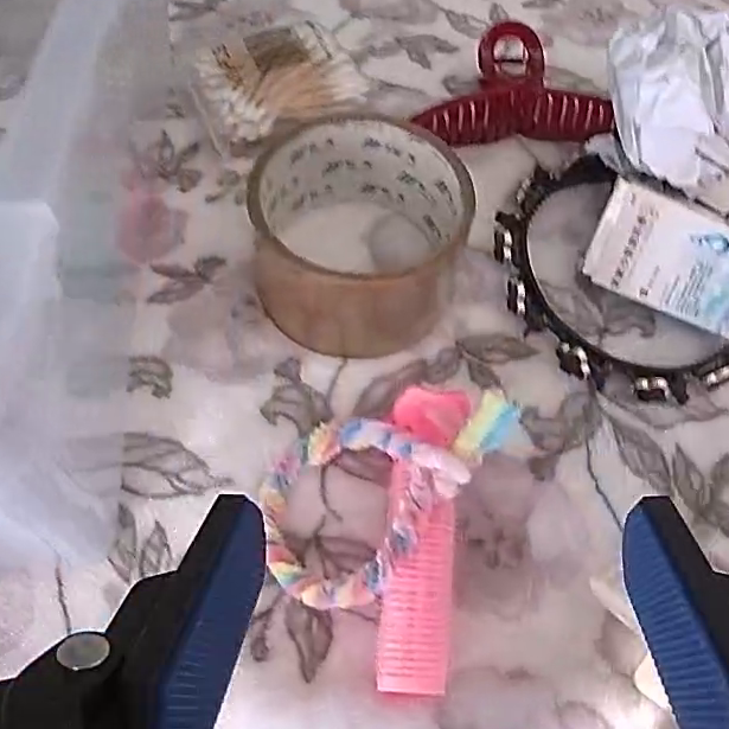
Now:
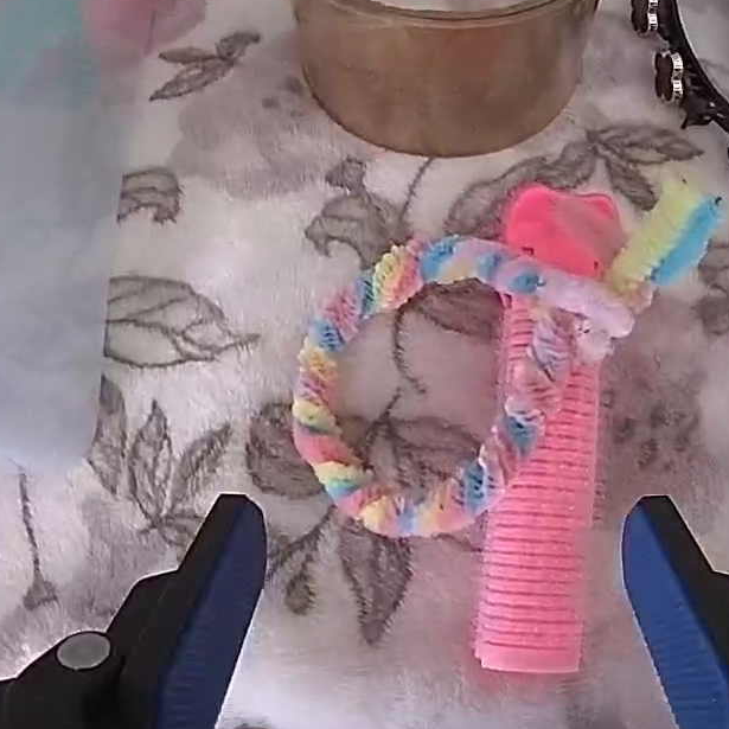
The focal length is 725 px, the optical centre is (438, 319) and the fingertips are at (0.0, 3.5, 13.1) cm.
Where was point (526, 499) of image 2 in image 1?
[407, 584]
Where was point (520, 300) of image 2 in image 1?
[402, 461]
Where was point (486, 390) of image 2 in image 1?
[381, 517]
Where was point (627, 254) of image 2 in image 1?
[463, 435]
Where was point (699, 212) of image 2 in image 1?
[505, 412]
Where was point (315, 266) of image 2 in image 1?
[268, 433]
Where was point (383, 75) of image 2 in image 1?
[314, 302]
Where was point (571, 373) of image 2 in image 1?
[434, 506]
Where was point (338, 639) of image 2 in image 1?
[286, 678]
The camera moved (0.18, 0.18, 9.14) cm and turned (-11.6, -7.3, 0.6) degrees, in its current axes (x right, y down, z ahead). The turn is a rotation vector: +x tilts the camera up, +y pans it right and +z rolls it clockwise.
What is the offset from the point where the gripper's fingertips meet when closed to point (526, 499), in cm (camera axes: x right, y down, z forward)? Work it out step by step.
Match in image 1: (407, 584)
Lens distortion: too large to triangulate
Depth: about 14.5 cm
Right of the camera = (x - centre x) * depth / focal length = (526 - 438) * 14.5 / 725 = 1.8 cm
Down from the camera = (y - centre y) * depth / focal length = (499 - 319) * 14.5 / 725 = 3.6 cm
From the fingertips = (right, down, depth) - fingertips = (1.8, 3.6, 14.5) - (0.0, 3.5, 13.1) = (1.8, 0.1, 1.4) cm
Between the fingers? maybe
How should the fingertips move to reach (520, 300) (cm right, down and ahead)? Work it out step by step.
Match in image 1: (402, 461)
Lens distortion: too large to triangulate
Depth: about 15.2 cm
Right of the camera = (x - centre x) * depth / focal length = (520 - 438) * 15.2 / 725 = 1.7 cm
Down from the camera = (y - centre y) * depth / focal length = (300 - 319) * 15.2 / 725 = -0.4 cm
From the fingertips = (right, down, depth) - fingertips = (1.7, -0.4, 15.2) - (0.0, 3.5, 13.1) = (1.7, -3.9, 2.1) cm
Between the fingers? no
